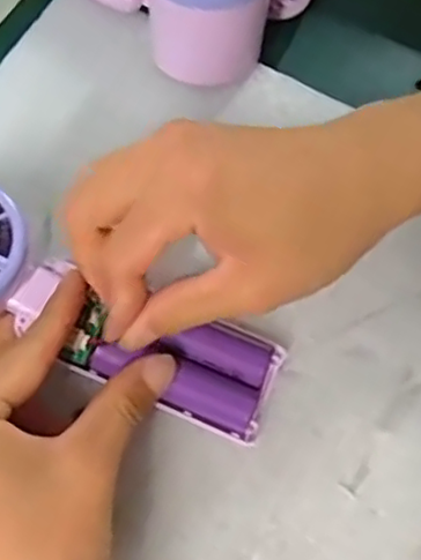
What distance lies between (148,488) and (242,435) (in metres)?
0.042

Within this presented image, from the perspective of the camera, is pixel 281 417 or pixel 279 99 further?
pixel 279 99

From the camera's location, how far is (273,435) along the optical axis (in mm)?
301

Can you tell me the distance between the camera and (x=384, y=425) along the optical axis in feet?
0.999

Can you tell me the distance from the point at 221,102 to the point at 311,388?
0.459 ft

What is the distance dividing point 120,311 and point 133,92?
135 millimetres

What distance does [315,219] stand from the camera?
250 millimetres

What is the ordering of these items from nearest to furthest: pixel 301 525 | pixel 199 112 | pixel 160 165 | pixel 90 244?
pixel 160 165
pixel 90 244
pixel 301 525
pixel 199 112

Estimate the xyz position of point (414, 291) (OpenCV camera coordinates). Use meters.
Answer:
(0.090, 0.004, 0.332)

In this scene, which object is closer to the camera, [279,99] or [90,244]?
[90,244]

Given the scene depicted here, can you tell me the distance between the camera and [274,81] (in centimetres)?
35.2

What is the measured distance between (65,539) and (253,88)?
221 mm

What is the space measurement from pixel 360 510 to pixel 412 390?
5.3cm

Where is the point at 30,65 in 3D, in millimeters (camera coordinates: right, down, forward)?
(-93, -112, 361)

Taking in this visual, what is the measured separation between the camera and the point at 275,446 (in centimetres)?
30.0

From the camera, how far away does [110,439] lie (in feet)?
0.827

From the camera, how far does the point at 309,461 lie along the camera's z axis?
299mm

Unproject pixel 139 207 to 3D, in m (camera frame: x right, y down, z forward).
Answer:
(-0.024, -0.025, 0.246)

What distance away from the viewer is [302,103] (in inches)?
13.84

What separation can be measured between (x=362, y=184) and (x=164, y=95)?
12.7 cm

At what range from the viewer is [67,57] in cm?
36.1

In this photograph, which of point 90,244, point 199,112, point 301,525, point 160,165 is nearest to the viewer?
point 160,165

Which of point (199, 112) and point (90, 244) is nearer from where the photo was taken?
point (90, 244)
